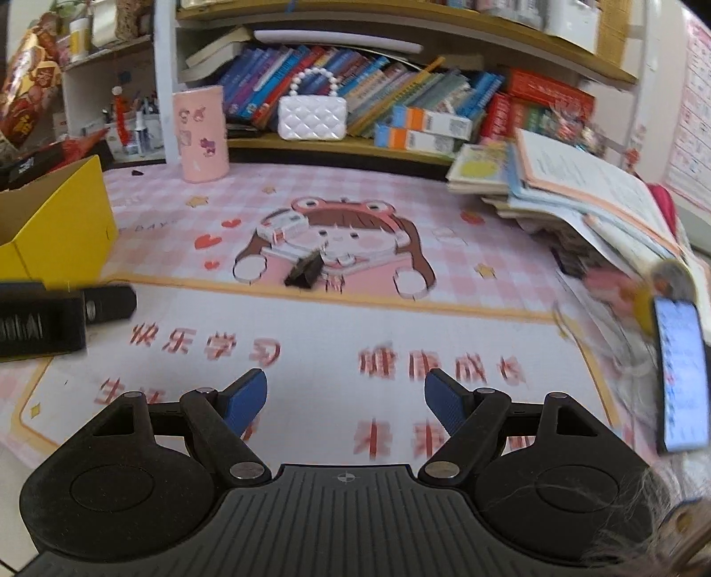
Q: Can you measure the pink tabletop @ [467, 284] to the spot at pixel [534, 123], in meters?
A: around 0.548 m
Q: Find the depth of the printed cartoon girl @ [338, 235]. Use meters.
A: around 0.394 m
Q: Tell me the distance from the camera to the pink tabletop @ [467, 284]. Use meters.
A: around 0.335 m
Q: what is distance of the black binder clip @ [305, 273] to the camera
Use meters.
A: around 0.316 m
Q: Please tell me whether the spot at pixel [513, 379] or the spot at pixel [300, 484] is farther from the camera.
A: the spot at pixel [513, 379]
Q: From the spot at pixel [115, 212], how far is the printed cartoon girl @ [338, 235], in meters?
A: around 0.371 m
